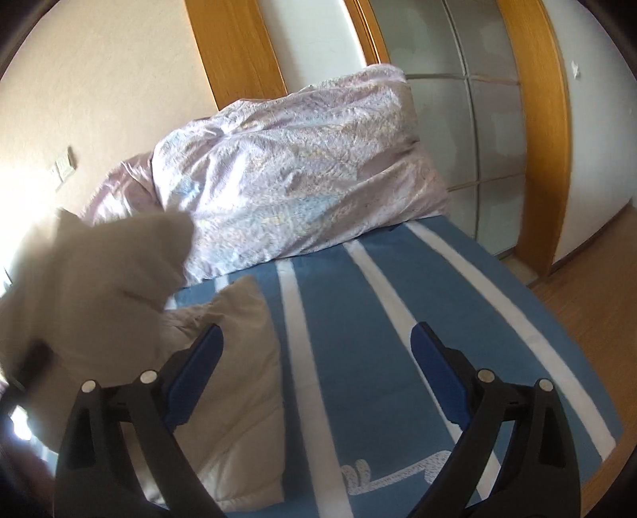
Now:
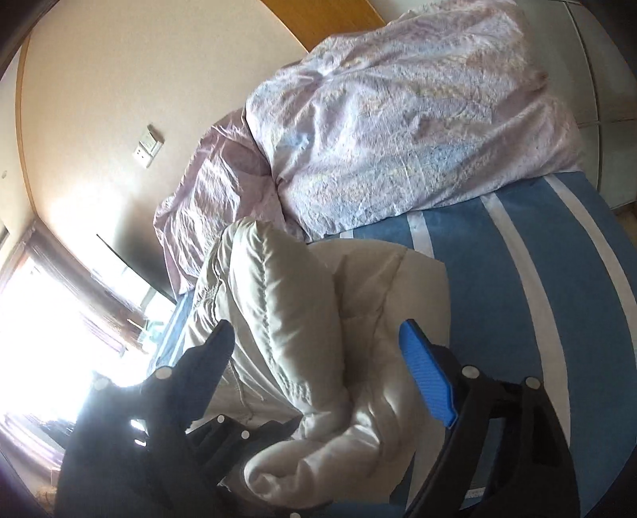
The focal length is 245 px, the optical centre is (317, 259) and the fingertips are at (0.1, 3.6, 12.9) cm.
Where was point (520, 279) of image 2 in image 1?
[381, 303]
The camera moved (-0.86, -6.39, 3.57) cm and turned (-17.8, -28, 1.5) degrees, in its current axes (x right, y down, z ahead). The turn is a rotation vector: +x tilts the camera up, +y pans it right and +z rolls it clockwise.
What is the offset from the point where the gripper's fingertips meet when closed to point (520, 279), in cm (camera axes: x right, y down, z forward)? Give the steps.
In image 1: (381, 303)
Lens distortion: too large to triangulate
Depth by eye ~ 20.7 cm
Right of the camera ~ 23.3 cm
Down from the camera ~ 2.3 cm
From the fingertips = (right, down, depth) - fingertips = (23.3, 2.3, 20.7) - (0.1, 3.6, 12.9) = (23.2, -1.3, 7.8) cm
Would the fingertips close on that exact spot? no
